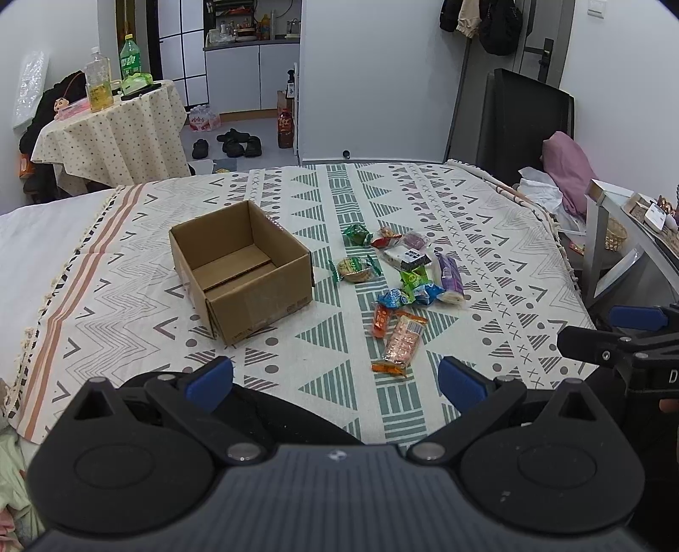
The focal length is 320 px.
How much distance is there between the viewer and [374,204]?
0.721 metres

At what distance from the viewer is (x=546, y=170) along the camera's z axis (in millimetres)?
823

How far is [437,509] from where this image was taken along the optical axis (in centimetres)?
4.2

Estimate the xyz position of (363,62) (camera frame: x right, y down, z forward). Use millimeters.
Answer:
(148, -1212, 1428)

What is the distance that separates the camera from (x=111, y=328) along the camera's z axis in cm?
42.6

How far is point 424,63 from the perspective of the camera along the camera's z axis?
4.682 feet

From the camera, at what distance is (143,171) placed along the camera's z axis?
0.895 meters

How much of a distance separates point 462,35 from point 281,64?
163.4 centimetres

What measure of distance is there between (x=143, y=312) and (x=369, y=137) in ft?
5.562

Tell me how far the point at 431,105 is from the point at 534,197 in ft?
3.843

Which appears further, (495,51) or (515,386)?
(495,51)

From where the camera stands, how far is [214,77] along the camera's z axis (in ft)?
7.337

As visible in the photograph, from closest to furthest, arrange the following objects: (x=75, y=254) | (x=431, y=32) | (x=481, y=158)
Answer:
(x=75, y=254)
(x=481, y=158)
(x=431, y=32)

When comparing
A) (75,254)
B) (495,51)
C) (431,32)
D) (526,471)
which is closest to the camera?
(526,471)

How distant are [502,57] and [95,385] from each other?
1.767m

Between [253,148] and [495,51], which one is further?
[253,148]

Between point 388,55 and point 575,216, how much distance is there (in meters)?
1.305

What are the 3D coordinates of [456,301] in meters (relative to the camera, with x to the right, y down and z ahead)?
(0.195, 0.031, 0.486)

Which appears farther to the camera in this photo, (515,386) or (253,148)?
(253,148)

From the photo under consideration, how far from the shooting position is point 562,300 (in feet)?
1.622

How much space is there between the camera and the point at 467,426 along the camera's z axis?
0.067m

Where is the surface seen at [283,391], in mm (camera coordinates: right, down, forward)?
(-68, 140, 384)

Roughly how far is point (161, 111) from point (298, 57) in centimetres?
197.7
